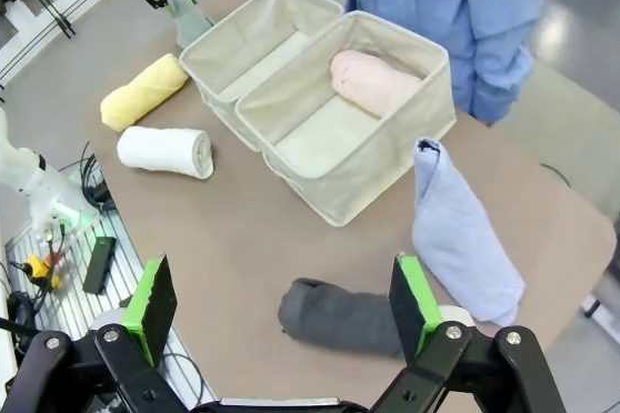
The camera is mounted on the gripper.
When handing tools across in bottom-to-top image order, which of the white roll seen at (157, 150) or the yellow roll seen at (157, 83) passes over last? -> the yellow roll
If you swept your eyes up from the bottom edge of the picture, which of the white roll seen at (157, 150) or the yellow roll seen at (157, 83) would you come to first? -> the white roll
